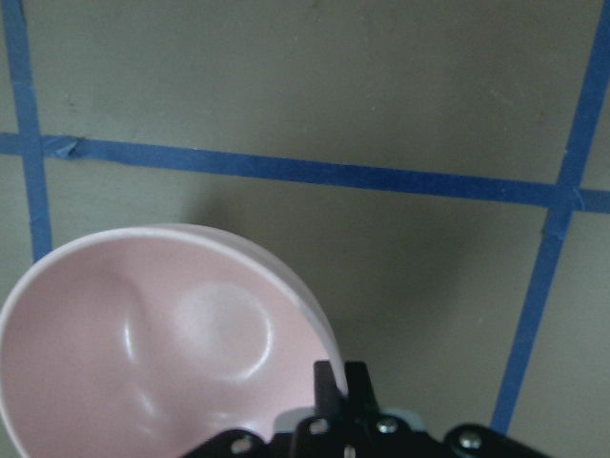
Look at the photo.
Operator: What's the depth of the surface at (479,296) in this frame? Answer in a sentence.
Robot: The surface at (479,296) appears at a camera distance of 20.7 cm.
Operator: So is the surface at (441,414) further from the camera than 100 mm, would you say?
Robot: yes
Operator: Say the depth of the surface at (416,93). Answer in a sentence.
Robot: Measured from the camera, the surface at (416,93) is 18.0 cm away.
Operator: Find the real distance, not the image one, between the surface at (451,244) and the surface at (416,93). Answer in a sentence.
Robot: In the real scene, the surface at (451,244) and the surface at (416,93) are separated by 6.8 cm, point to point.
